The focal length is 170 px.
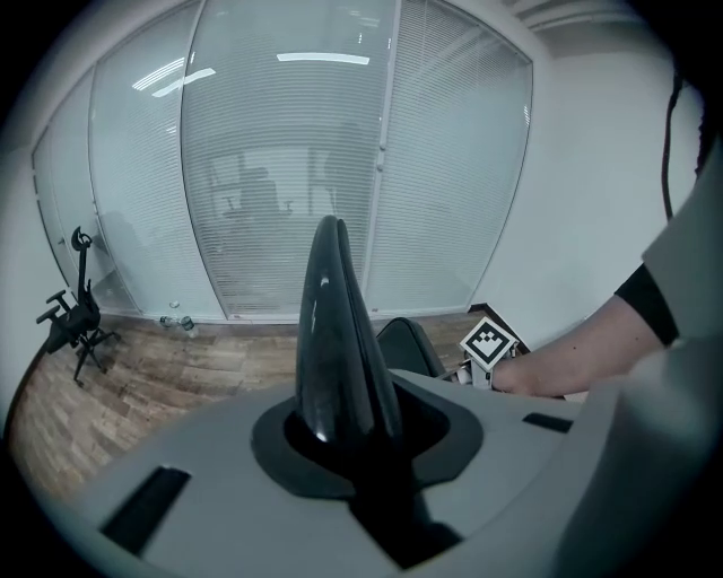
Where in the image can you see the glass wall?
(270, 202)

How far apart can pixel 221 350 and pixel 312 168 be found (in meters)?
1.362

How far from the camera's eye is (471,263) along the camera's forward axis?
4.328ft

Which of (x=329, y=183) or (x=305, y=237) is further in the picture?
(x=305, y=237)

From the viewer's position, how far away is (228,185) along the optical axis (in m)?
0.717

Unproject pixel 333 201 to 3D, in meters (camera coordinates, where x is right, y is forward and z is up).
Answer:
(-0.156, 0.899, 0.496)

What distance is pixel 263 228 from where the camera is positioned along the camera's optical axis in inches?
35.59

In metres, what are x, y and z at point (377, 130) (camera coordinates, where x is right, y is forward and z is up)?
(0.086, 0.705, 0.834)

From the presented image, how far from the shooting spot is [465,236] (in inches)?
45.58

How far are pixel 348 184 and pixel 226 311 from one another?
51.84 inches

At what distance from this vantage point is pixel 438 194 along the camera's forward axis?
3.117 ft

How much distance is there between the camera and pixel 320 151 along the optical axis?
0.732m

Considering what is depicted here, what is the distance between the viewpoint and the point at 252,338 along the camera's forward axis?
116.7 cm

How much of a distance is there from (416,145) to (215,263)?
4.767ft

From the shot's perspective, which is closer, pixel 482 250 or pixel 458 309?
pixel 482 250

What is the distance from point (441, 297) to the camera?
148.9 centimetres

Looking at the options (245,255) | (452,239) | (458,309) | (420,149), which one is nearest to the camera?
(420,149)

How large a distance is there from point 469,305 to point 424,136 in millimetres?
1582
